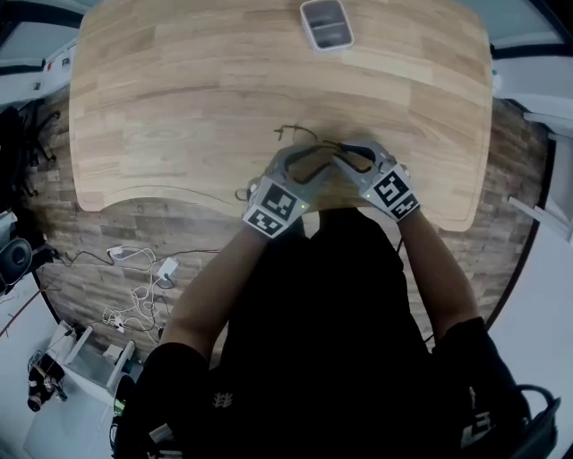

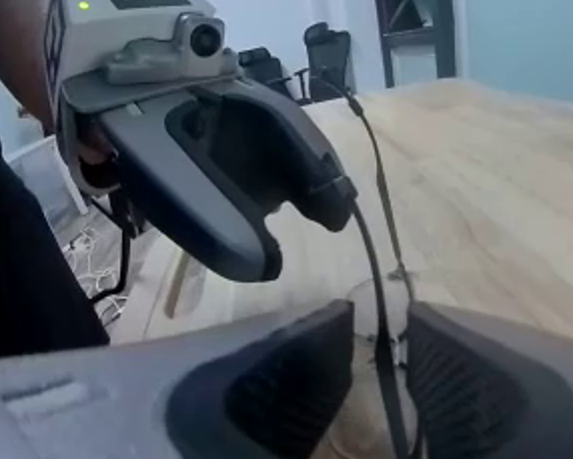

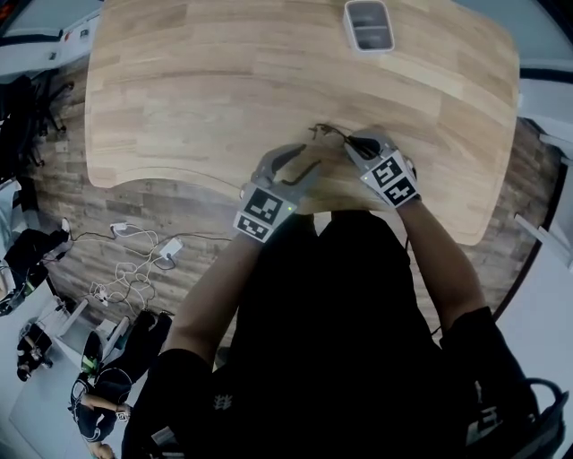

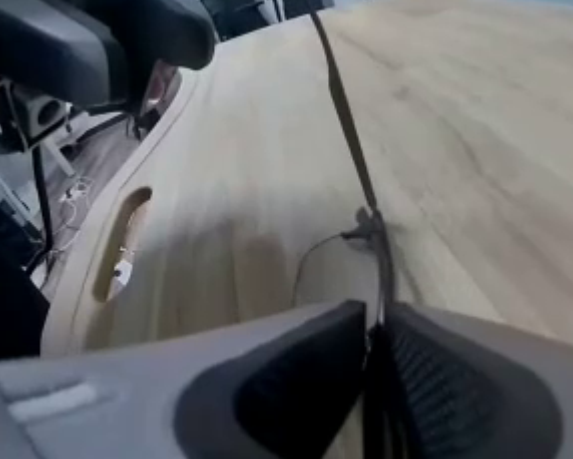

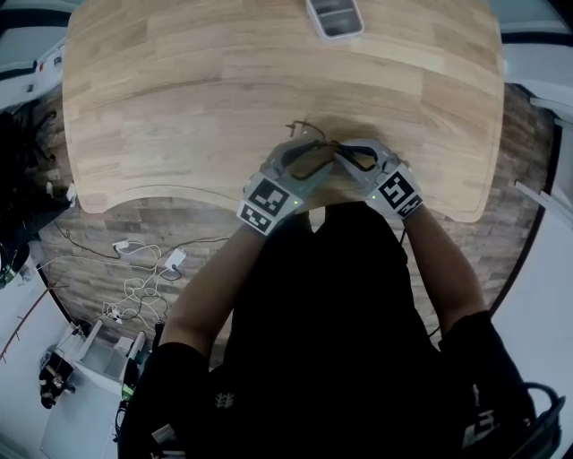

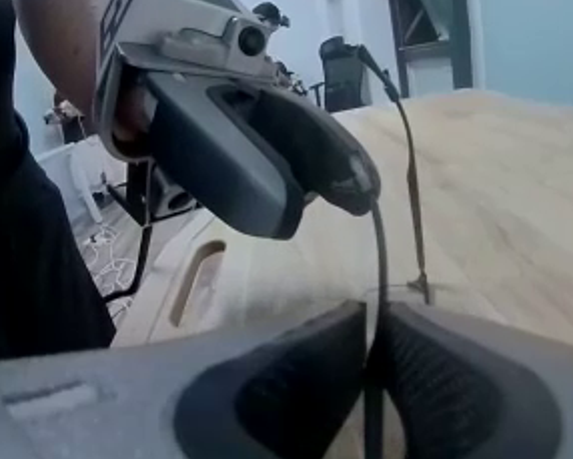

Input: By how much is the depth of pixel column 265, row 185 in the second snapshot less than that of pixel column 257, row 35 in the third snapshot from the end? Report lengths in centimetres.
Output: 50.0
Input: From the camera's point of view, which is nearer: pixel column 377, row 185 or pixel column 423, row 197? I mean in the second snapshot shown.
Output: pixel column 423, row 197
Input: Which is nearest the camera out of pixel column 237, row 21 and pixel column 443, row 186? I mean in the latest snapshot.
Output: pixel column 237, row 21
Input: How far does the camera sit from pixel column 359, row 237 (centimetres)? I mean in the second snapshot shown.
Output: 28.1
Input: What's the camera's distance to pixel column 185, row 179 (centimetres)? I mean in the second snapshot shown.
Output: 11.8
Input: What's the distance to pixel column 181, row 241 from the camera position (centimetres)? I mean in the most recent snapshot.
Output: 35.8
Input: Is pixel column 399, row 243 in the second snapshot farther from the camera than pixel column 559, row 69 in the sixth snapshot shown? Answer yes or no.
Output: no
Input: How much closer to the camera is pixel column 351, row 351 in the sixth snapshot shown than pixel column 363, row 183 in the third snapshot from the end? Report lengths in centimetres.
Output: 7.9
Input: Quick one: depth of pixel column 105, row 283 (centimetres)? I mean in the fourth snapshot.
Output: 22.3
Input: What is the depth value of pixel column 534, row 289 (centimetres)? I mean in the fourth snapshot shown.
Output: 10.4
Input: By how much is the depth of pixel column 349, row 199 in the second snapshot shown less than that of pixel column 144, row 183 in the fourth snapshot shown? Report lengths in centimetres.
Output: 15.6
